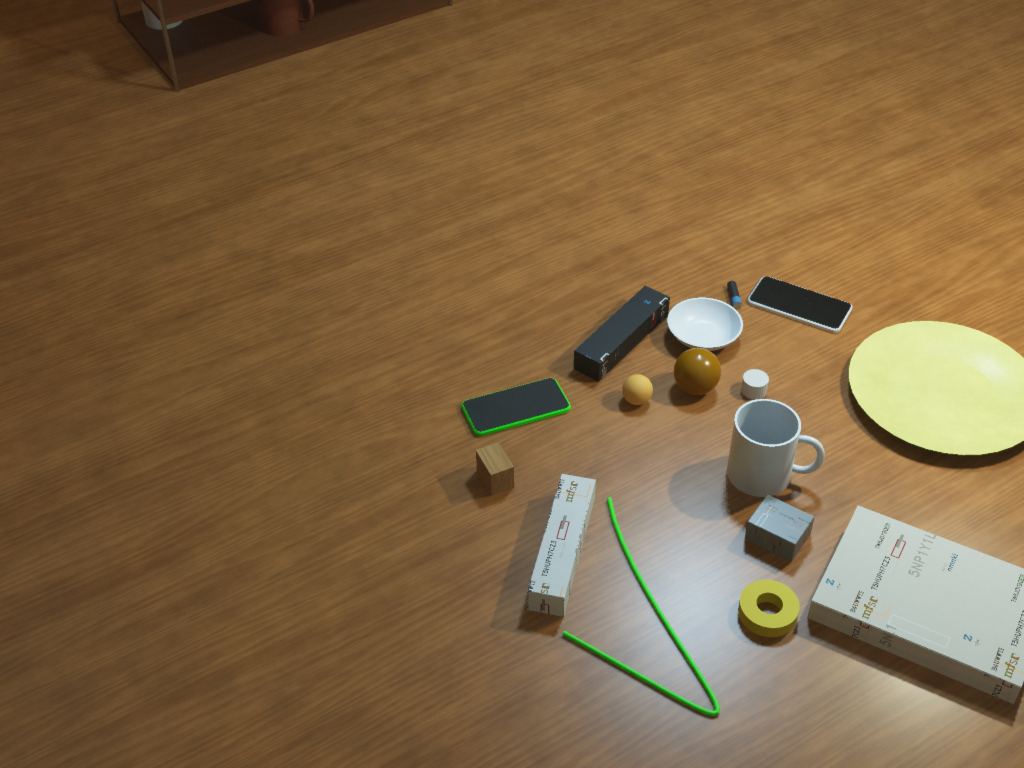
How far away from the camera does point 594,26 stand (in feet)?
8.576

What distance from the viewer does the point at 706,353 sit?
1837 millimetres

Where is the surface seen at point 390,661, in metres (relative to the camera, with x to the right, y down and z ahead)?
(-0.144, 0.328, 1.557)

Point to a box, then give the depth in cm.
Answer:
(621,333), 191.0 cm

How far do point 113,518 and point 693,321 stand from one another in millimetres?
875

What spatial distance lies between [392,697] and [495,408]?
47.4 centimetres

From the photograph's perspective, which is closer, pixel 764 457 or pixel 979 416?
pixel 764 457

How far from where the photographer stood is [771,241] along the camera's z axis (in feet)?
6.952

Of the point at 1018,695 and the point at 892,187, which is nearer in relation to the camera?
the point at 1018,695

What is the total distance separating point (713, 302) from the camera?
1.974 meters

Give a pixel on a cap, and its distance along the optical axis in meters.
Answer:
[754,384], 1.849 meters

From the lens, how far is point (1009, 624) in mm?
1544

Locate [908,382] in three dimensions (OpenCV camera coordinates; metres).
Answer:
(0.566, -0.002, 1.879)

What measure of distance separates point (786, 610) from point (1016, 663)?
10.35 inches

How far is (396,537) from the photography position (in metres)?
1.691

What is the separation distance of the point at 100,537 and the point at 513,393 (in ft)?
1.929

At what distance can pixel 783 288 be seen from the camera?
2.023 metres

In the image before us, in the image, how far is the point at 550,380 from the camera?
188.3 cm

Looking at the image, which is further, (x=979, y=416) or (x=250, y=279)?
(x=250, y=279)
